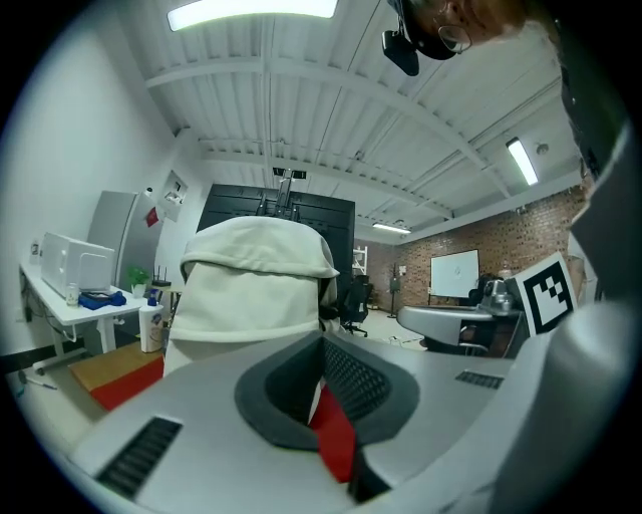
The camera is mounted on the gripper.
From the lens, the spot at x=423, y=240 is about 4.593 m away.
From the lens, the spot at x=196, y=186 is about 2.155 m away.
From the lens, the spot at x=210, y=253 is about 0.243 m away.
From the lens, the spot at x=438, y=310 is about 0.129 m away.
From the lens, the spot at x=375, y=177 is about 2.841 m away.
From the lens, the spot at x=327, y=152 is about 2.295 m away.
